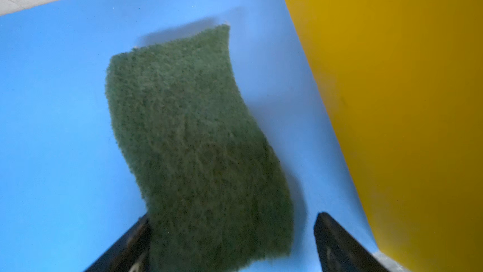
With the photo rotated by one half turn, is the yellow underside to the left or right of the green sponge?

left

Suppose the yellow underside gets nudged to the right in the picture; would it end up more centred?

no

